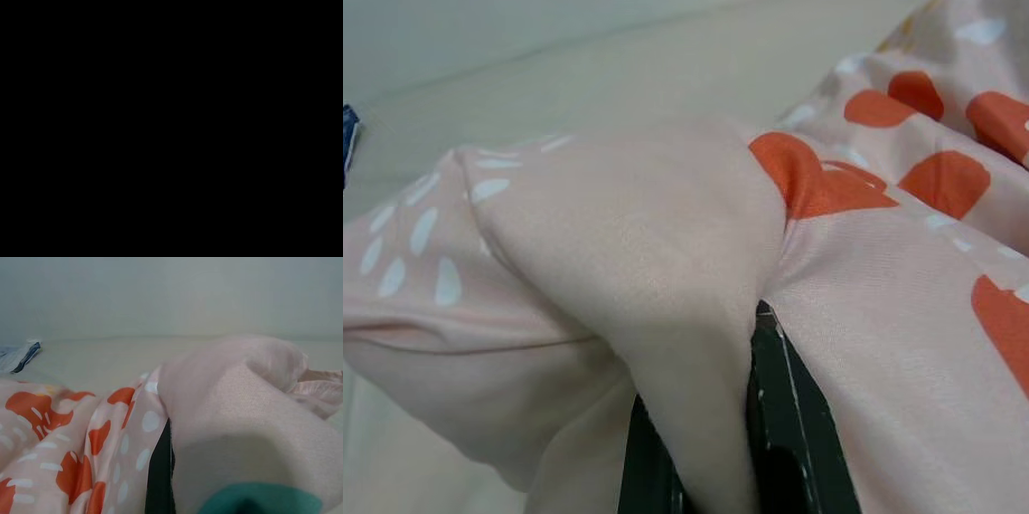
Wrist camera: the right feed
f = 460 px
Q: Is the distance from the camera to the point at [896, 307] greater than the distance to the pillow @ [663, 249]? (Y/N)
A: Y
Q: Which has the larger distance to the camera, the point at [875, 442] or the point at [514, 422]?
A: The point at [514, 422] is further.
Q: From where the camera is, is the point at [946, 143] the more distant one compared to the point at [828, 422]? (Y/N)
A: Y
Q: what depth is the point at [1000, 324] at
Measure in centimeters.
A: Roughly 10.4cm.
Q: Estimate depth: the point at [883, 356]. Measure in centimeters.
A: I'd say 9.6cm.
